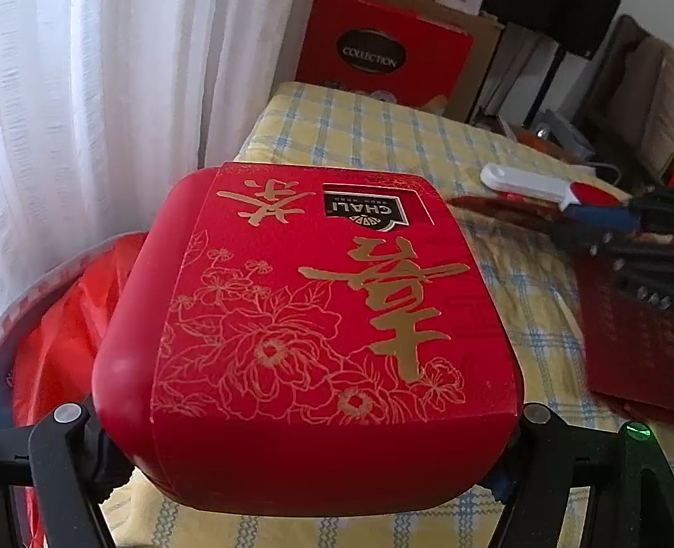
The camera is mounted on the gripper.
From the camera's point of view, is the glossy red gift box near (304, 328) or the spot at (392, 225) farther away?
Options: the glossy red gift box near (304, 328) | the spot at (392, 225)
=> the spot at (392, 225)
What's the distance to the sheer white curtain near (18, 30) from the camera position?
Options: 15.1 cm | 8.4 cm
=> 15.1 cm
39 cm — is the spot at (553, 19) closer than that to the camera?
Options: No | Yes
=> No
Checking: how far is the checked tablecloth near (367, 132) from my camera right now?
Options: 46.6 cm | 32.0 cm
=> 32.0 cm
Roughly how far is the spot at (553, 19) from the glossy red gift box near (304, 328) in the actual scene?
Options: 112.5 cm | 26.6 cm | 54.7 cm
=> 112.5 cm
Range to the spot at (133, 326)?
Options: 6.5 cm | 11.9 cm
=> 6.5 cm
